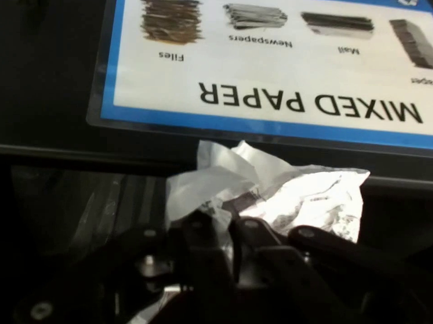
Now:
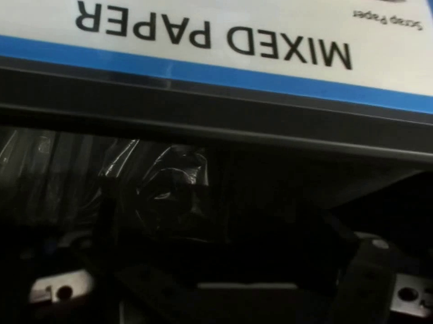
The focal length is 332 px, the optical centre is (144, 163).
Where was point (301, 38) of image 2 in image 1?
[374, 101]
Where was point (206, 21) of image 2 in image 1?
[296, 92]
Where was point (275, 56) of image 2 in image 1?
[357, 115]
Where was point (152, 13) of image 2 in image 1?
[254, 88]
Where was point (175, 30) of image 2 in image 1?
[274, 99]
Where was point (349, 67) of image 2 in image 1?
[420, 121]
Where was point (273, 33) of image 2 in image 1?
[350, 98]
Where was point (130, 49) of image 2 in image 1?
[243, 115]
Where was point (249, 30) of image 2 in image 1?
[331, 96]
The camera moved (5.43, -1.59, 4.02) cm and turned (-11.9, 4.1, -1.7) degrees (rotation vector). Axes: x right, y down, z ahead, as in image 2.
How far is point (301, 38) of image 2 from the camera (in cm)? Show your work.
Match in image 1: (374, 101)
Lens distortion: small
Without the rotation = (374, 101) rotated by (11.9, -4.1, 1.7) degrees = (355, 37)
Parallax in x = 355 - 301 = 54 px
Pixels from centre = 355 - 144 = 211 px
Depth = (focal length · move right - pixels from centre · move ahead) / parallax = (332 · 5.43 - 211 · 4.02) / 54 = (1802.76 - 848.22) / 54 = 954.54 / 54 = 17.7 cm
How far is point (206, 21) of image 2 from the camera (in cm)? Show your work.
Match in image 1: (296, 92)
Lens distortion: small
Without the rotation = (296, 92) rotated by (11.9, -4.1, 1.7) degrees = (280, 23)
Parallax in x = 280 - 206 = 74 px
Pixels from centre = 280 - 144 = 136 px
Depth = (focal length · move right - pixels from centre · move ahead) / parallax = (332 · 5.43 - 136 · 4.02) / 74 = (1802.76 - 546.72) / 74 = 1256.04 / 74 = 17.0 cm
